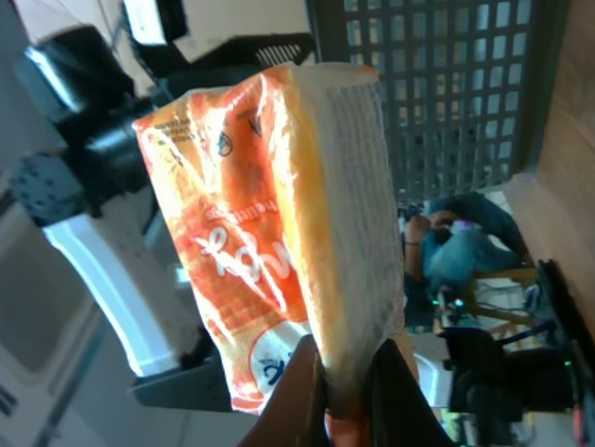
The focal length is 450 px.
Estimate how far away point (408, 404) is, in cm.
6.4
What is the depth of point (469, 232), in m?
2.147
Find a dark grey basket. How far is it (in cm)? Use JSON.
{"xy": [423, 10], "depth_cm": 46.2}
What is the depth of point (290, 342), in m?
0.103
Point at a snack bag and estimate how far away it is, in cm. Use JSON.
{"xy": [293, 139], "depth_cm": 7.3}
